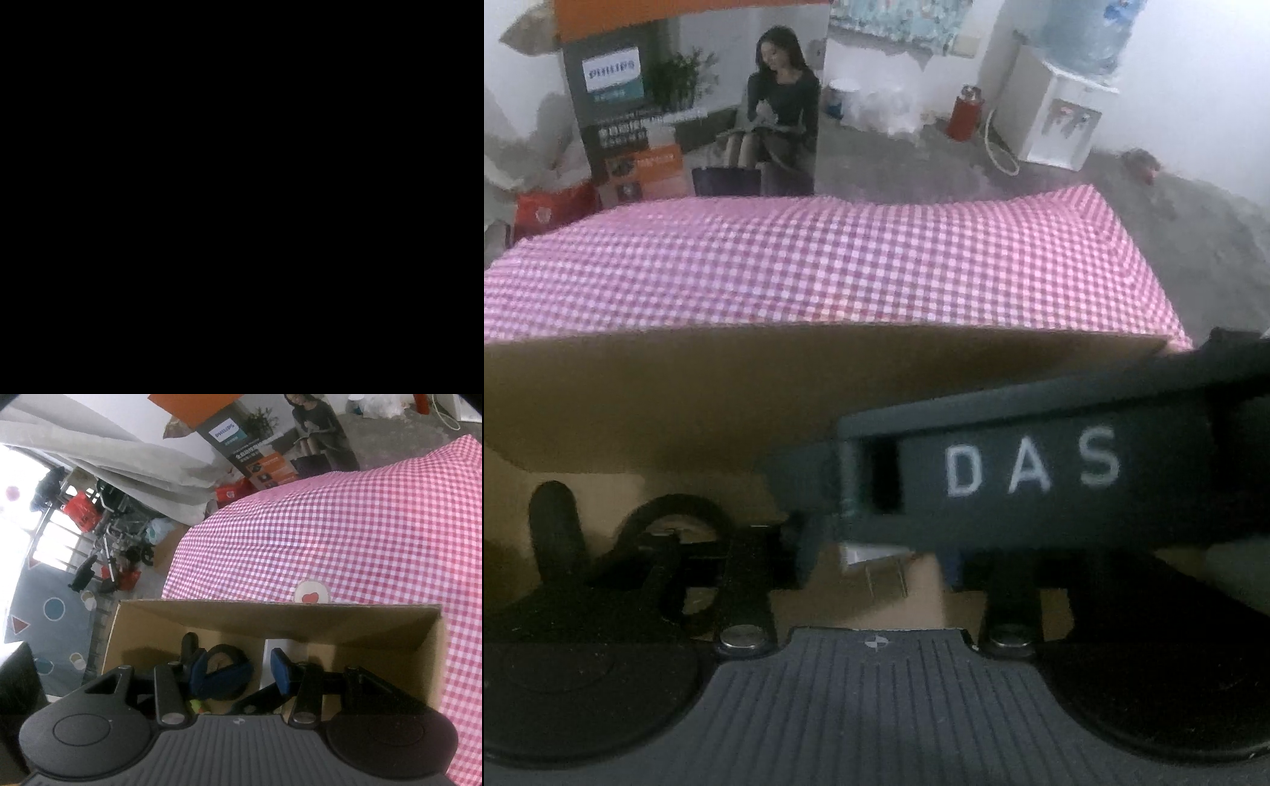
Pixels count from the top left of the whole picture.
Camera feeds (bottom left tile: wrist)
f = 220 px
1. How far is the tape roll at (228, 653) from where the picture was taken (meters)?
The camera is 0.238 m from the tape roll at (228, 653).
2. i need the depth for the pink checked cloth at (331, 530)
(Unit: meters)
Roughly 0.224 m from the viewpoint.
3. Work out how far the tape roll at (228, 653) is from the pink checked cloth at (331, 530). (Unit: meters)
That's roughly 0.176 m.
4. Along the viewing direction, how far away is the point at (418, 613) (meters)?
Depth: 0.068 m.
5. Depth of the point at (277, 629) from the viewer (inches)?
It's roughly 6.8 in from the lens.
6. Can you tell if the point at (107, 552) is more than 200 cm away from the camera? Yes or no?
no
